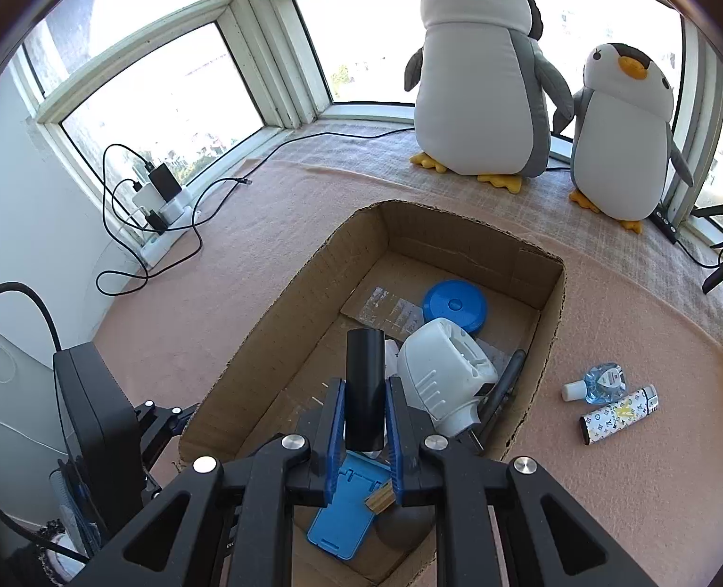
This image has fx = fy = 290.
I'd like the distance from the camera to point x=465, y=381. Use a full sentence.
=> In this image, the depth of point x=465, y=381 is roughly 0.139 m.
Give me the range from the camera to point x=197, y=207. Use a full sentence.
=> From where the picture was taken, point x=197, y=207 is about 0.462 m away.
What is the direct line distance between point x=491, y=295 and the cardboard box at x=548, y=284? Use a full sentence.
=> The cardboard box at x=548, y=284 lies at a distance from point x=491, y=295 of about 0.054 m.
